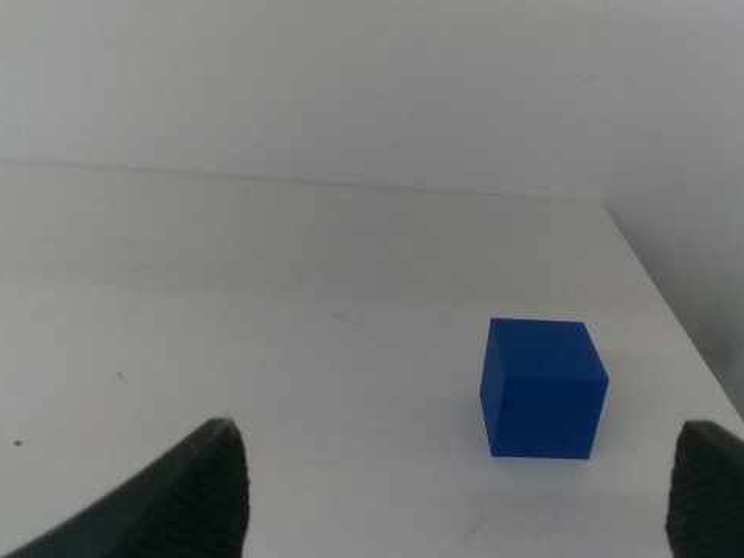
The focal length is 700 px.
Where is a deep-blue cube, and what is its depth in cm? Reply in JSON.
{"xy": [544, 380], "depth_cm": 32.1}
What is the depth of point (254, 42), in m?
0.574
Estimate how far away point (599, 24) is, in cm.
57.7
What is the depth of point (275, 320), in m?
0.435
